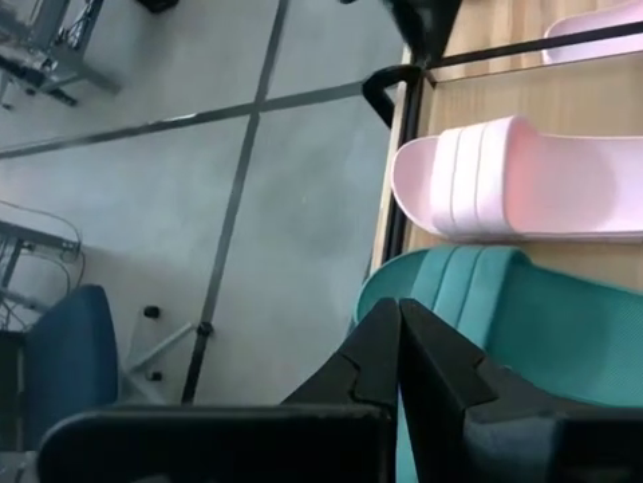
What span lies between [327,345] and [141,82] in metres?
2.40

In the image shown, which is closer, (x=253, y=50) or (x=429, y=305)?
(x=429, y=305)

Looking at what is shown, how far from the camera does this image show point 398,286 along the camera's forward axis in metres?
0.37

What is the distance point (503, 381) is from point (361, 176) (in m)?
1.73

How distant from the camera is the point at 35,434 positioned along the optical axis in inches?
62.07

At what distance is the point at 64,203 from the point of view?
3.10 meters

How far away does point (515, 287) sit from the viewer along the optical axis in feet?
1.02

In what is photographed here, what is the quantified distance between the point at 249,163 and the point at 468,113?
1.84 m

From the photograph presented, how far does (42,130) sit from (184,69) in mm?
1651

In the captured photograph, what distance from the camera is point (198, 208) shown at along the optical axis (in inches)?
89.72

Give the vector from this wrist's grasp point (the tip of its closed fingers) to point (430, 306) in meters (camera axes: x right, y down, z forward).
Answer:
(0.061, 0.029, 0.210)

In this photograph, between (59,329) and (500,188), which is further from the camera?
(59,329)

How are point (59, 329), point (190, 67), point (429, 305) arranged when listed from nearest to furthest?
point (429, 305), point (59, 329), point (190, 67)

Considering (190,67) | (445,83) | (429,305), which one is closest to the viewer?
(429,305)

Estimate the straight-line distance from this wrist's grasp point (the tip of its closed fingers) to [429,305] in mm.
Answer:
222

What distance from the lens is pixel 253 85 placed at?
92.69 inches

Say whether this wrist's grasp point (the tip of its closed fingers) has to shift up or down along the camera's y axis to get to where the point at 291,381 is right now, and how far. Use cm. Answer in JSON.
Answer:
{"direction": "down", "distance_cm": 50.4}

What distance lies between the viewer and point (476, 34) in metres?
0.61

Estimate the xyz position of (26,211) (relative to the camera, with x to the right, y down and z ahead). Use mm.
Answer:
(-2120, -217, 3335)

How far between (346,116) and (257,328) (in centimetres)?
98.0

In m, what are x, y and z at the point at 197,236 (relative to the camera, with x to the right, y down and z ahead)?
(-0.605, -0.023, 2.214)

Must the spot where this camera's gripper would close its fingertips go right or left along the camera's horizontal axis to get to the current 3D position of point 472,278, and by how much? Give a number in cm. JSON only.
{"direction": "right", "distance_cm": 8.8}

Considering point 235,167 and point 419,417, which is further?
point 235,167

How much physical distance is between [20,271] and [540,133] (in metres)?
3.16

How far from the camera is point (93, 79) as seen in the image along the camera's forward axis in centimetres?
320.0

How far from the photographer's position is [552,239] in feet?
1.09

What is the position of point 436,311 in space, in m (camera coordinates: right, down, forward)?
(0.085, 0.052, 0.314)
